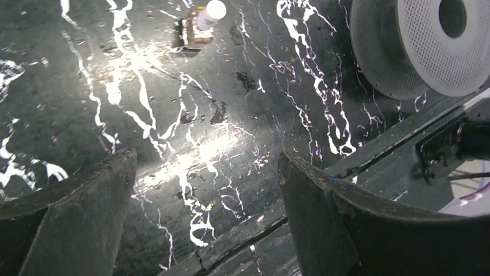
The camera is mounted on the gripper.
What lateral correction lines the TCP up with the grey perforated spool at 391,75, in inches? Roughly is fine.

10 to the right

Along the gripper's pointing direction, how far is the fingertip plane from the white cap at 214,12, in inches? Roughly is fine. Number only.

5

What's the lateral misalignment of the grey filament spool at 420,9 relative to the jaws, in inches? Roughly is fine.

10 to the right

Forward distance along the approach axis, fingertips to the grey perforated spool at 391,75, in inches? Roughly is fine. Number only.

9

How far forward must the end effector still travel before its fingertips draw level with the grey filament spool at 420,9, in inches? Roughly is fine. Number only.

9

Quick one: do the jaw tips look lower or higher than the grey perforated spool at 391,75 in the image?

lower

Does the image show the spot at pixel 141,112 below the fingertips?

no

